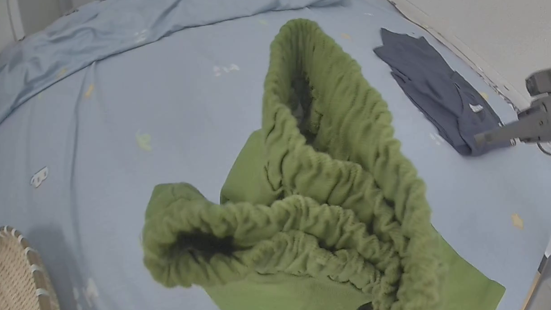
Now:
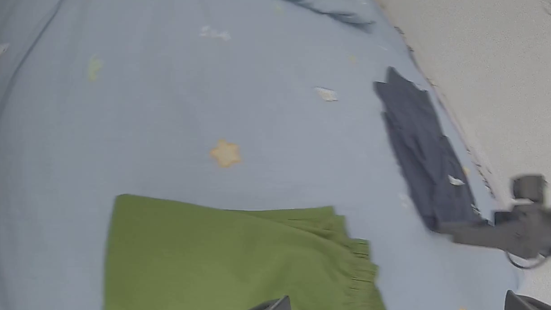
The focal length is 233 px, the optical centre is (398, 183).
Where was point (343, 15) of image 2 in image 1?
[320, 1]
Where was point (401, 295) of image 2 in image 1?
[457, 214]
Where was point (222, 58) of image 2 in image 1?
[243, 84]
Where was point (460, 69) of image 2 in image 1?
[446, 3]
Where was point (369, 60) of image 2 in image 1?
[360, 31]
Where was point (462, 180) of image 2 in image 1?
[483, 105]
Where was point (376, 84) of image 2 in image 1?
[376, 50]
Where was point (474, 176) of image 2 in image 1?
[493, 97]
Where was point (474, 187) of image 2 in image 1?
[496, 107]
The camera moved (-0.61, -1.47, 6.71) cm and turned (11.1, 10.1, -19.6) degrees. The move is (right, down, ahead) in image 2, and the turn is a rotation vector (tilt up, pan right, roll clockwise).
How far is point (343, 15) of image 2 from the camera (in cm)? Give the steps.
Match in image 1: (320, 1)
Lens distortion: too large to triangulate
Depth by eye ~ 60.0 cm
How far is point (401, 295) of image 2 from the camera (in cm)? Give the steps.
Match in image 1: (457, 214)
Lens distortion: too large to triangulate
Depth by eye ~ 31.9 cm
